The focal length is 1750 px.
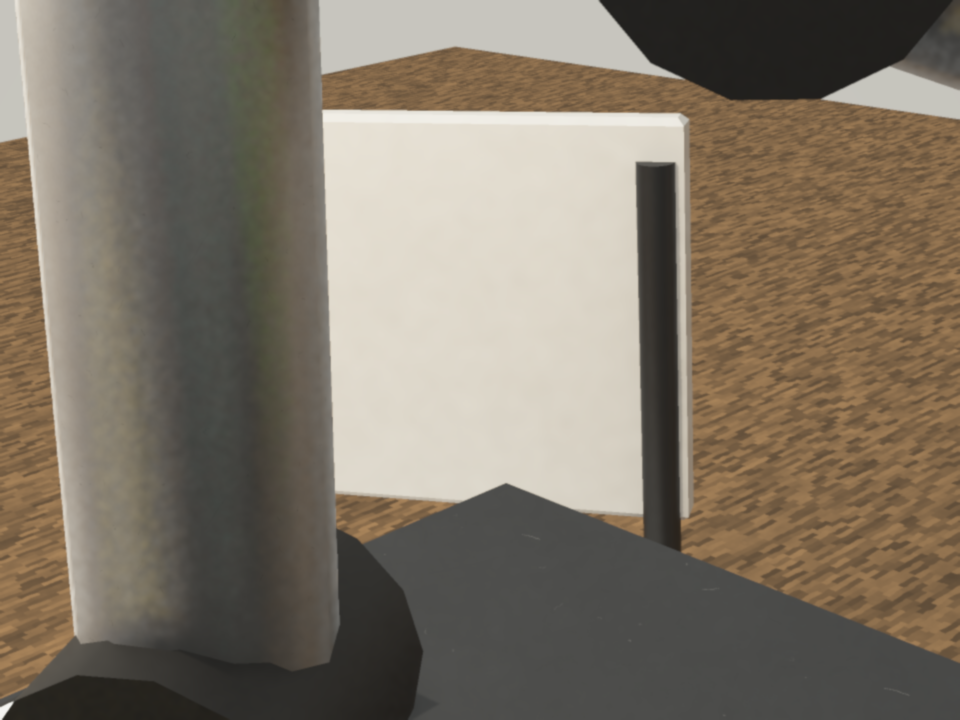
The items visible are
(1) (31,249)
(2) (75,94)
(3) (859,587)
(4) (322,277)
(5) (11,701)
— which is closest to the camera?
(2) (75,94)

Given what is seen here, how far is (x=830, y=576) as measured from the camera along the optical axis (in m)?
2.369

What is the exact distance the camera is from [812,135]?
476.0 centimetres

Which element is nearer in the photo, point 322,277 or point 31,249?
point 322,277

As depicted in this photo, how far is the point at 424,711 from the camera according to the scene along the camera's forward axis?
2.530ft

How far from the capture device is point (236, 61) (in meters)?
0.374

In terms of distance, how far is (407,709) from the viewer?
494mm

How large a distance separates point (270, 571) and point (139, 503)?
0.036 metres

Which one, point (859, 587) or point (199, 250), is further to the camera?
point (859, 587)

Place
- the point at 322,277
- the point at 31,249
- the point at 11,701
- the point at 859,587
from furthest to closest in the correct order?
the point at 31,249 > the point at 859,587 > the point at 11,701 > the point at 322,277

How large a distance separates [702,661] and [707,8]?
0.469 m

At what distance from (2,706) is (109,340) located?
0.424 meters

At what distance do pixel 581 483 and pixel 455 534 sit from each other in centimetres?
38.4

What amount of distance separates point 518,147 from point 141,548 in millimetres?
851

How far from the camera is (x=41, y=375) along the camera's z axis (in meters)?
3.282

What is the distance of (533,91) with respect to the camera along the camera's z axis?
5.508 metres

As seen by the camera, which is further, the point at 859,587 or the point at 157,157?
the point at 859,587

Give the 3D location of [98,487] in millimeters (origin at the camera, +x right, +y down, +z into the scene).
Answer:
(-89, 30, 409)

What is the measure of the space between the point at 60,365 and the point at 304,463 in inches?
2.42

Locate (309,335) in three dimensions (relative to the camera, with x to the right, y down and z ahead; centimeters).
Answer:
(-4.0, -0.6, 41.1)

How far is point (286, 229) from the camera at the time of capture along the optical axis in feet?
1.297

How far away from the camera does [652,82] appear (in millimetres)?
5543

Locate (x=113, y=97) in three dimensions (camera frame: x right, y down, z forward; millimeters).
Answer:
(-78, -56, 371)
